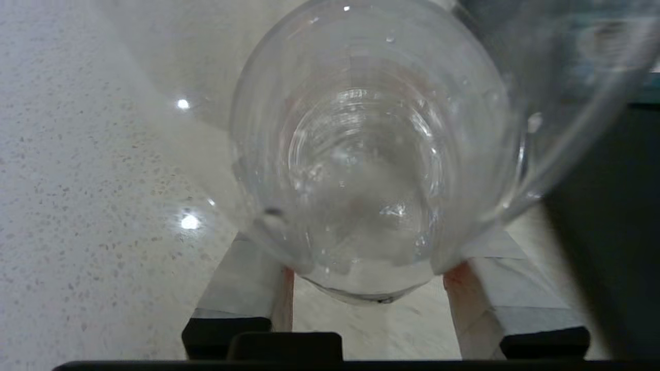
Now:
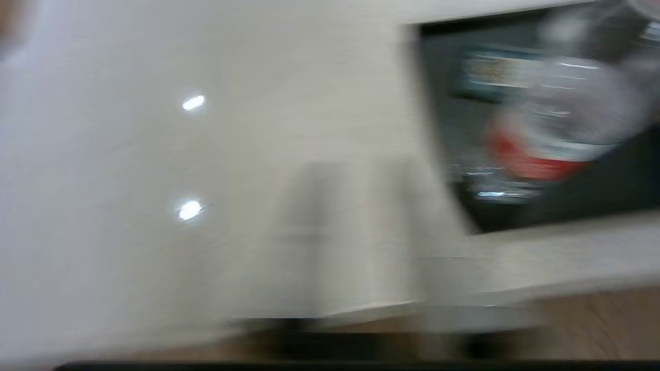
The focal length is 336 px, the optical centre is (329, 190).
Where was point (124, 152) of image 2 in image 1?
[15, 253]
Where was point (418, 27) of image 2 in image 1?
out of view
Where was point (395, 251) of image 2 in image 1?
out of view
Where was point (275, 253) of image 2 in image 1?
out of view
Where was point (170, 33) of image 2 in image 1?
[80, 42]
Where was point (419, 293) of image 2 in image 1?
out of view
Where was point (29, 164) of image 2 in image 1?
out of view
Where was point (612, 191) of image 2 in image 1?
out of view
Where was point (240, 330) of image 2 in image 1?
out of view
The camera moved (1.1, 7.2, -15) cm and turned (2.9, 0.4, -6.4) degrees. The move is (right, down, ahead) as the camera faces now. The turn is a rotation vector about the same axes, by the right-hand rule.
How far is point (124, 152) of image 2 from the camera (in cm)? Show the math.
Same point in image 1: (15, 253)
Lens distortion: small
Without the rotation = (15, 253) rotated by (-2.9, -0.4, 6.4) degrees = (2, 235)
Disparity in x = 2 - 124 = -122 px
Pixels from centre = 2 - 329 = -327 px
Depth = (focal length * move right - pixels from centre * move ahead) / disparity = (336 * 1.1 - (-327) * (-15)) / (-122) = (369.6 - 4905) / (-122) = -4535.4 / (-122) = 37.2 cm
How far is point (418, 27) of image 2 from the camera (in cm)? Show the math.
Same point in image 1: out of view, so can't triangulate
Depth by eye: about 39.2 cm
